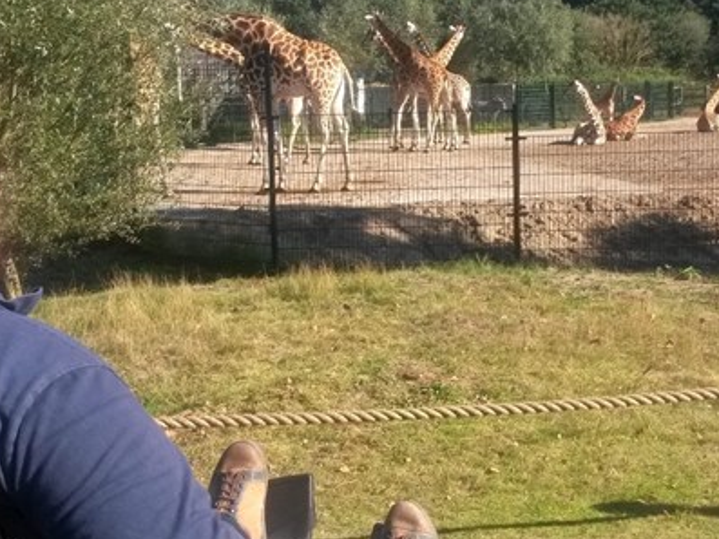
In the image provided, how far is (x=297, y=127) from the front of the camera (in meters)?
18.9

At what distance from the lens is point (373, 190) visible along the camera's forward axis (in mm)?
16161

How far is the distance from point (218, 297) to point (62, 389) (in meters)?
9.53

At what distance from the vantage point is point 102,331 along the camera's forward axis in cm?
971

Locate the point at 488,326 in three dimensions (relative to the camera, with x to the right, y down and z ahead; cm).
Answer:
(93, 41, 994)

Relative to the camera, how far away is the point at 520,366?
28.8 feet

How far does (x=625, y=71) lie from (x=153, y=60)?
143 feet

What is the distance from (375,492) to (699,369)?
3.08 metres

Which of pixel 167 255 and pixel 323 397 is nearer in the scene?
pixel 323 397

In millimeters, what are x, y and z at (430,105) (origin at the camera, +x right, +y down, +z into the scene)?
(1167, -2702, 22794)

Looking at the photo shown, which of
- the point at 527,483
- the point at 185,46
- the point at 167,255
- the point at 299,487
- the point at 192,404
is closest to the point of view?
the point at 299,487

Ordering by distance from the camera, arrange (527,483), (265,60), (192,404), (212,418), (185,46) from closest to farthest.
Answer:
(212,418), (527,483), (192,404), (185,46), (265,60)

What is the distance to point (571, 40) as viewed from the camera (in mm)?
50205

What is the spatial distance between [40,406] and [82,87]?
759 cm

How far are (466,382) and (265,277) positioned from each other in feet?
14.4

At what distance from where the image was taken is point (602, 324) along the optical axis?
32.5 ft

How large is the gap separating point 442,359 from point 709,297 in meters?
3.22

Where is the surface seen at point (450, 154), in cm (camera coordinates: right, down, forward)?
(134, -169, 2035)

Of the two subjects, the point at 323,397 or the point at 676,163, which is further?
the point at 676,163

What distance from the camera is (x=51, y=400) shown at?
1730mm

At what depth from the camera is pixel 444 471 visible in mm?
6737

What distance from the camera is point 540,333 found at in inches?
381

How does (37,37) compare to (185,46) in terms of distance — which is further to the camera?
(185,46)
